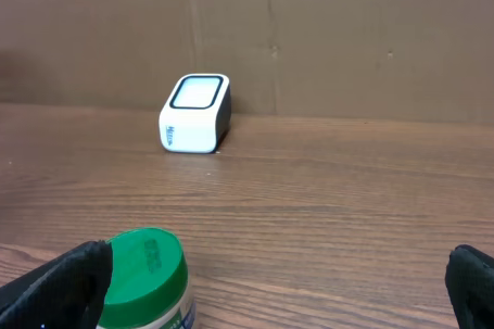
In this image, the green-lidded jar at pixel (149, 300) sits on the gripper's left.
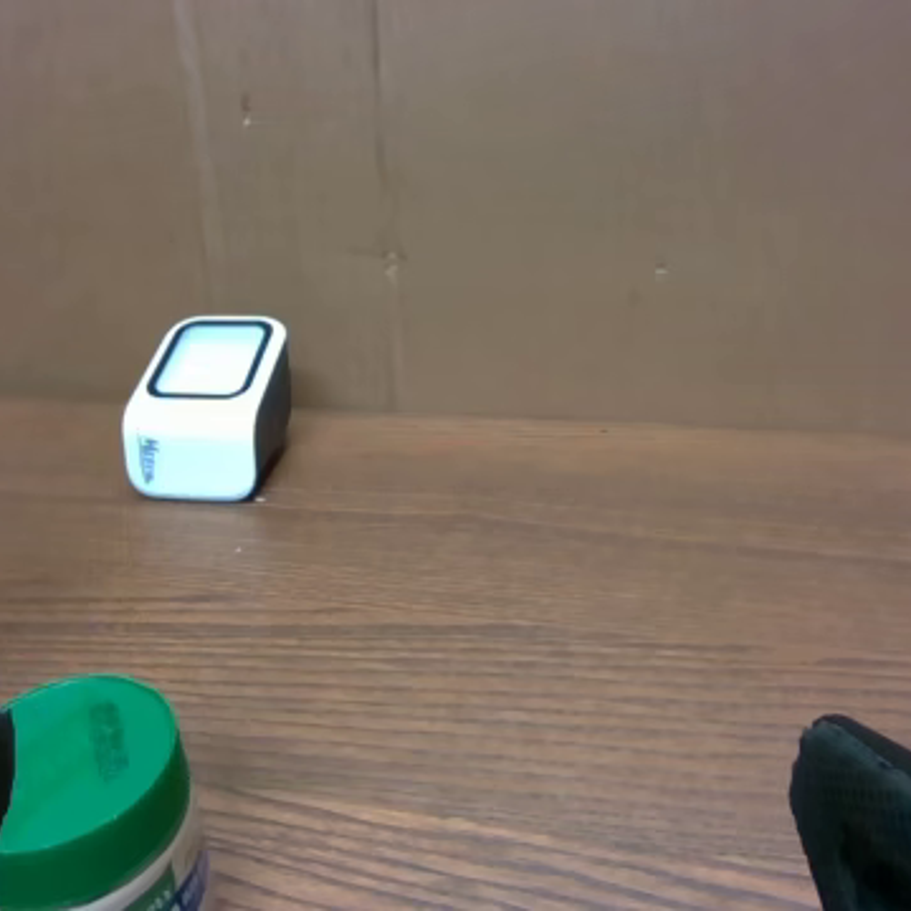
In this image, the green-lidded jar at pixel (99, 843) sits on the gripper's left.
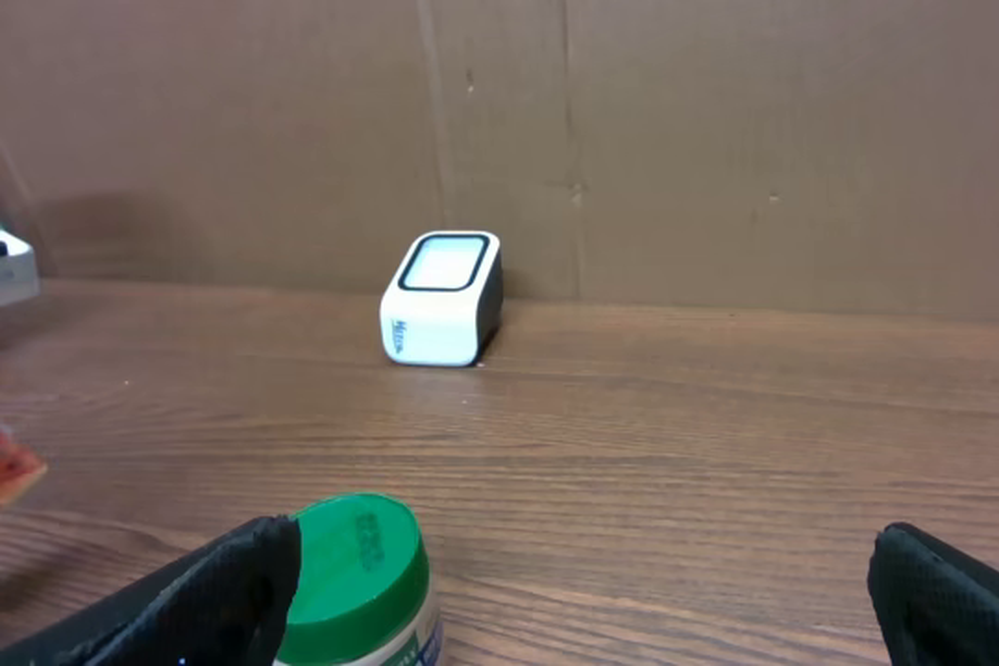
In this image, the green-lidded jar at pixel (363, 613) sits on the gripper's left.
